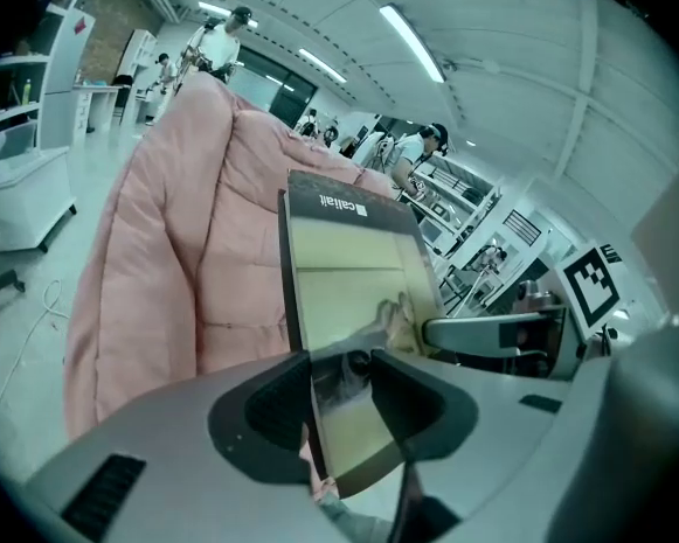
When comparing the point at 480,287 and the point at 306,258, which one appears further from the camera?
the point at 480,287

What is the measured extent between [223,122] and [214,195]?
0.151m

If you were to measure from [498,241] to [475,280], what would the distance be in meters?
2.846

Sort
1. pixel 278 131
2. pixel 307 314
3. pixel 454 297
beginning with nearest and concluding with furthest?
pixel 307 314 → pixel 278 131 → pixel 454 297

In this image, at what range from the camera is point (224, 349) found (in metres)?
0.292

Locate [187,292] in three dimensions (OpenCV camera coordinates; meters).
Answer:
(-0.252, 0.037, 0.239)

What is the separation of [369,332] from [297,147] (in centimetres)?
41.5

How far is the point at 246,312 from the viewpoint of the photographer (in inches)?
14.53

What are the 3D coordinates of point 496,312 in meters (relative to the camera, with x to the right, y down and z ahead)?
(3.523, 0.944, 3.178)

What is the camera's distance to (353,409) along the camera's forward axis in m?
0.105

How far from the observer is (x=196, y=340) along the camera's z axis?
261 mm

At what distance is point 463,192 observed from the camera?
7.224ft

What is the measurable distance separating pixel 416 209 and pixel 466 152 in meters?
3.751

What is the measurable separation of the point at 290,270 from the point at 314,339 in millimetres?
47

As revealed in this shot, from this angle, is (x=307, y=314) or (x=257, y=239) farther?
(x=257, y=239)

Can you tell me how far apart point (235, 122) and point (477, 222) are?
306.0 centimetres

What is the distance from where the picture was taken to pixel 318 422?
0.317 ft

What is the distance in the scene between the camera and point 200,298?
0.968 feet

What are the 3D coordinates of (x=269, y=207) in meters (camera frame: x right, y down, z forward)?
(-0.168, -0.154, 0.390)

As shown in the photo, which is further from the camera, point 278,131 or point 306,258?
point 278,131

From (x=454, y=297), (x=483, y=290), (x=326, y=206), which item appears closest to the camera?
(x=326, y=206)

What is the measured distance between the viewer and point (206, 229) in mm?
292

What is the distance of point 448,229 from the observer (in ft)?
7.302
